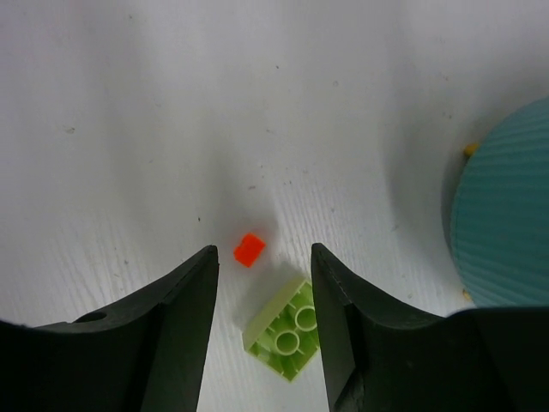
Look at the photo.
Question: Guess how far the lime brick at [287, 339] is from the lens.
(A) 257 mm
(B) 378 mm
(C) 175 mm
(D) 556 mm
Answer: C

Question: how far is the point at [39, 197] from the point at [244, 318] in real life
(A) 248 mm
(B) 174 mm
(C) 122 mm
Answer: C

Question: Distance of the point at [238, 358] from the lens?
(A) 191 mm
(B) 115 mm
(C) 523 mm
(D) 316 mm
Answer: A

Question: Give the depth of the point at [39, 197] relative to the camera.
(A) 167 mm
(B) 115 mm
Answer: A

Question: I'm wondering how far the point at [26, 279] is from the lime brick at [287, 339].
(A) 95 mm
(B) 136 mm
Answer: B

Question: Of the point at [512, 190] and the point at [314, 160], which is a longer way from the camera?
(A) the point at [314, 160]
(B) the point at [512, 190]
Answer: A

